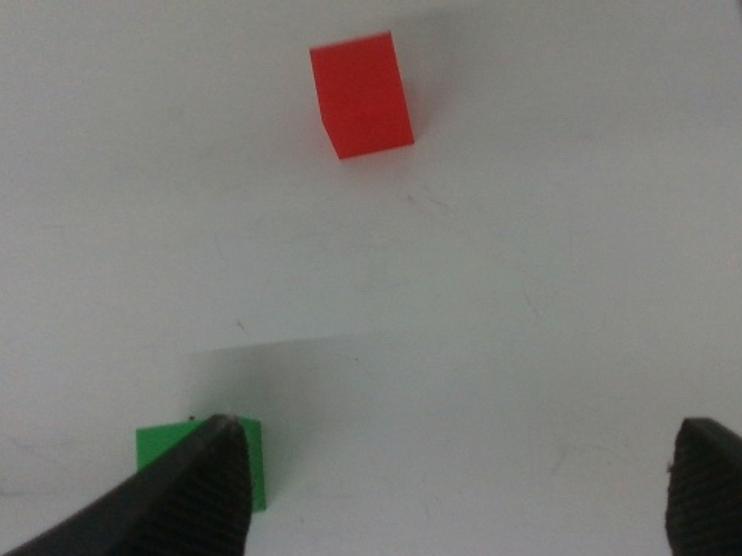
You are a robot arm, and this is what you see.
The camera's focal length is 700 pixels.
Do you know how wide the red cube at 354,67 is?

0.048 metres

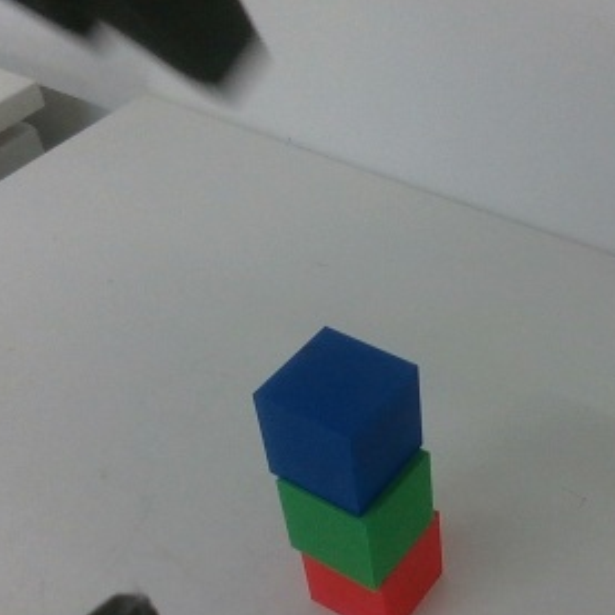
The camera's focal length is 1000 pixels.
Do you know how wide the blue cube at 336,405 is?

0.071 metres

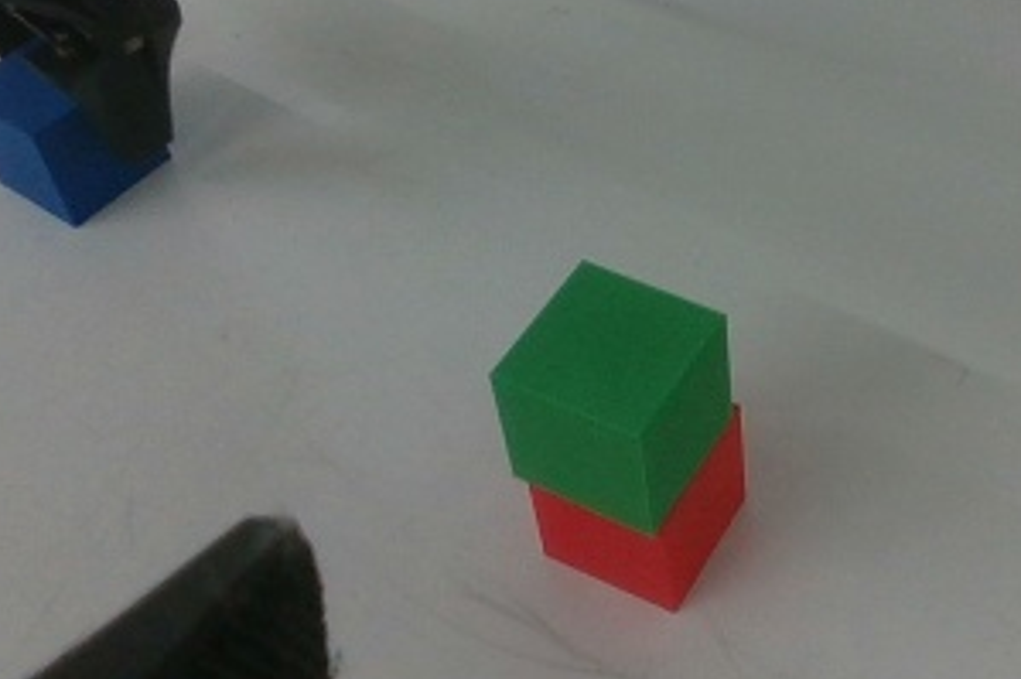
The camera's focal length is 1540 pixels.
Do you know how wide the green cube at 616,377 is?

0.070 metres

